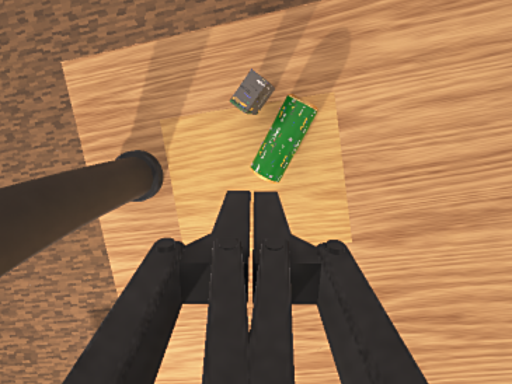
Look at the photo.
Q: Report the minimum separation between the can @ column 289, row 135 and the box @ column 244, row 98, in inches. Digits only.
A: 1.0
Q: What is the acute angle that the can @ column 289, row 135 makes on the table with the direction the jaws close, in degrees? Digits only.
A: 64
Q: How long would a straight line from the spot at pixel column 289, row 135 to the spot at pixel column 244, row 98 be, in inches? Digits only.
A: 3.5
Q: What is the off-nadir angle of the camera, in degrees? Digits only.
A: 16
